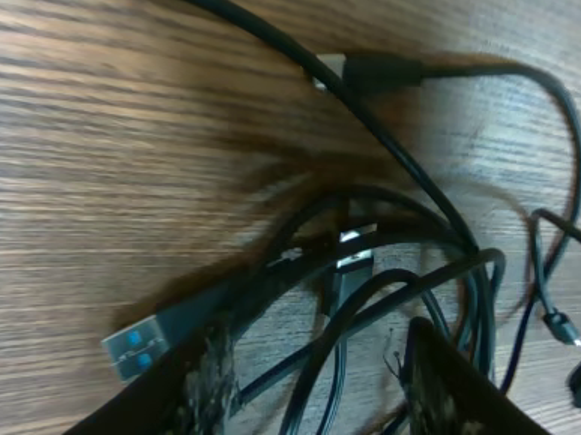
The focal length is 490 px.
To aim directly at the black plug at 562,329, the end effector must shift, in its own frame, down.
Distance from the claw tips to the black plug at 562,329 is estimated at 0.162 m.
